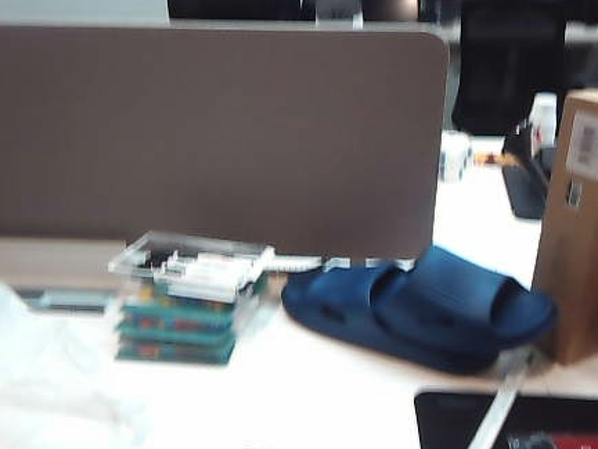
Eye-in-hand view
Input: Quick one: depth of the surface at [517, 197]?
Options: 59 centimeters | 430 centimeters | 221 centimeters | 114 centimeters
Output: 114 centimeters
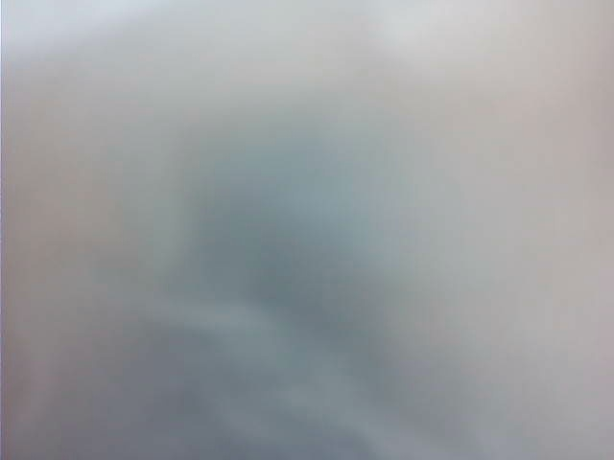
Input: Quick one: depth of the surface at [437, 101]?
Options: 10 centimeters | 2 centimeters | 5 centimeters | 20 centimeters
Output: 10 centimeters
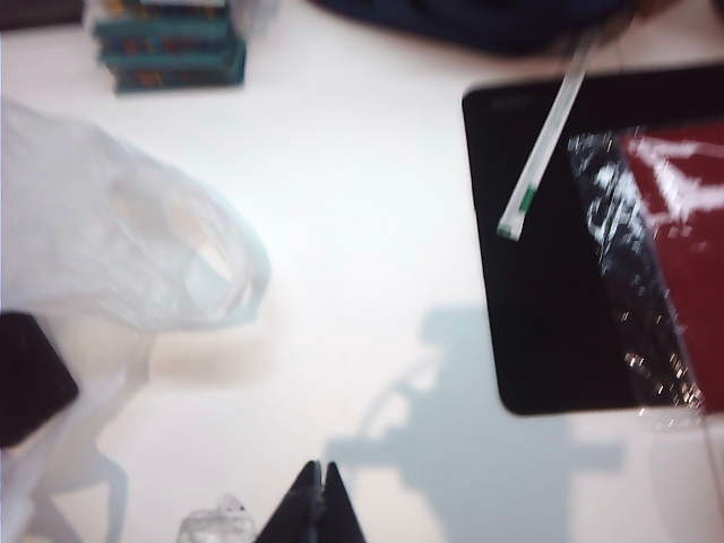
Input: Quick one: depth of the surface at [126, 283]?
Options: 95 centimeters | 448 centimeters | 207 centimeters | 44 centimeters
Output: 44 centimeters
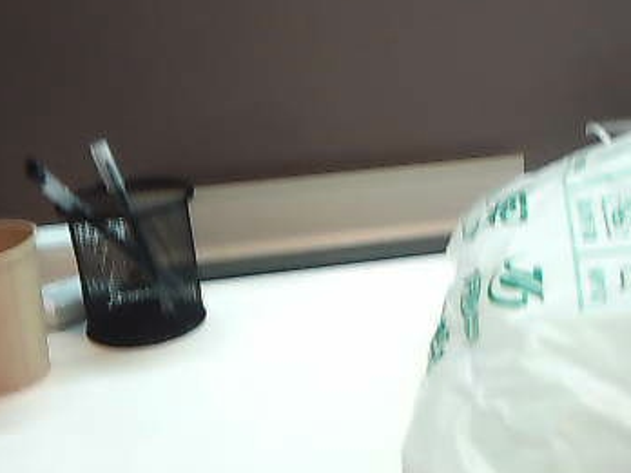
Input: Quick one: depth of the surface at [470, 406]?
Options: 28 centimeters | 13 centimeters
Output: 28 centimeters
